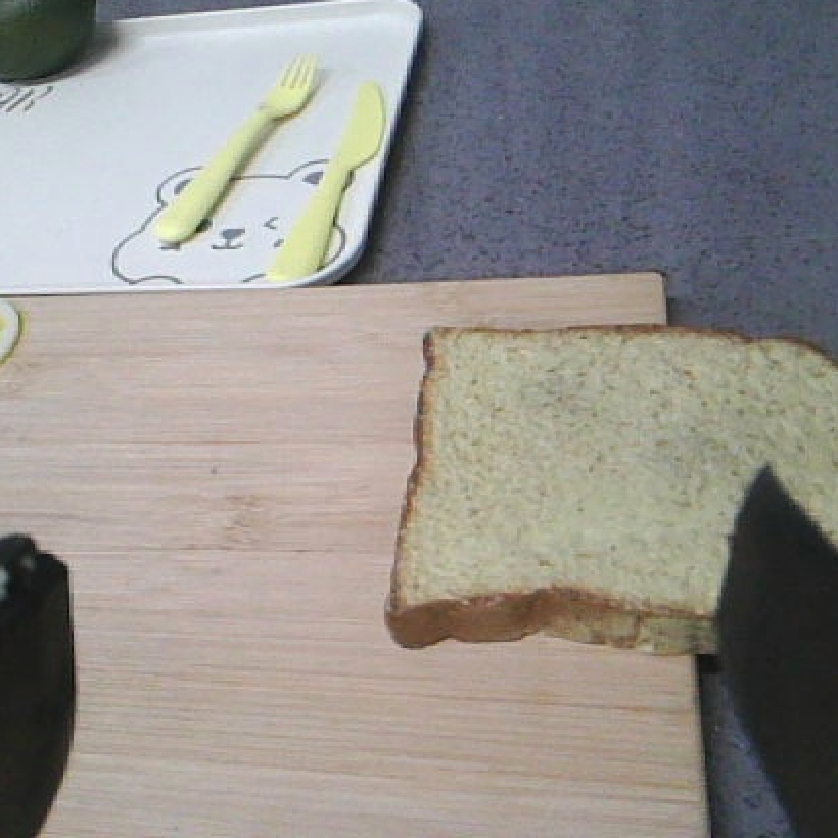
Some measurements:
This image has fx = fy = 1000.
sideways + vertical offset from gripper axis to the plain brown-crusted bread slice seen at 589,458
6.4 centimeters right / 7.7 centimeters down

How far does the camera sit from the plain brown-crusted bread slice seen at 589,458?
31.1 centimeters

